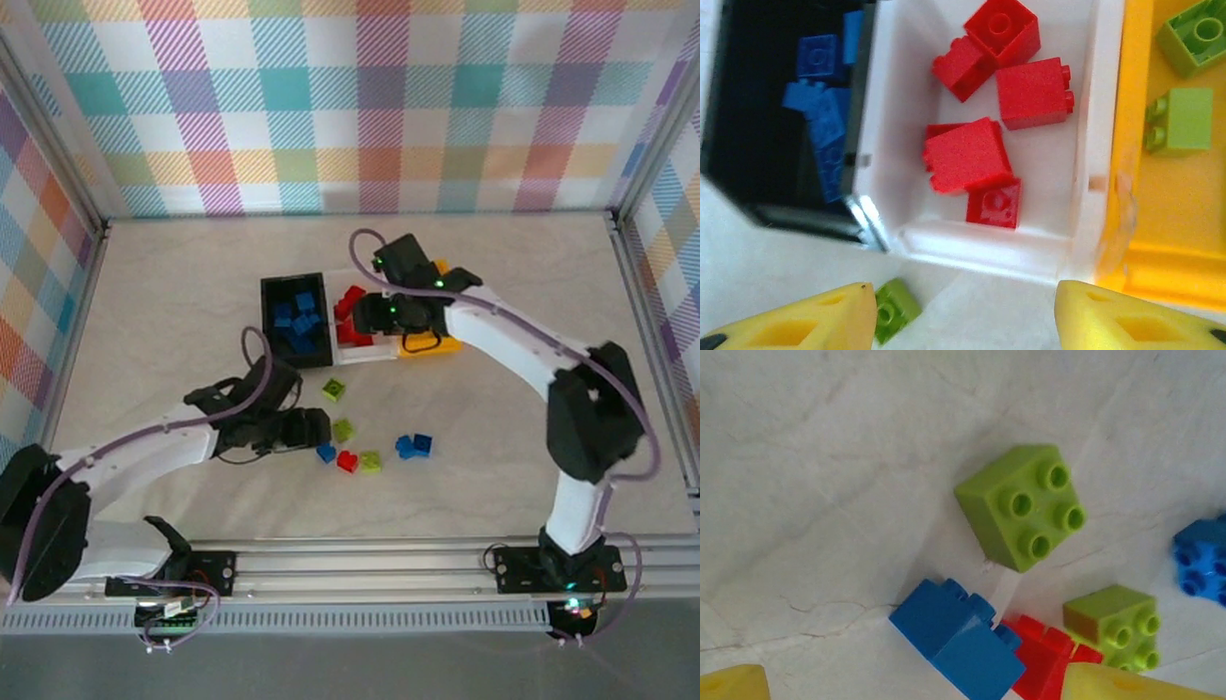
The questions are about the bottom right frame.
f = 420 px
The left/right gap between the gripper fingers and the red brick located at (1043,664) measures 4 centimetres right.
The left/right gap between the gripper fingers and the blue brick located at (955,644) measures 1 centimetre right.
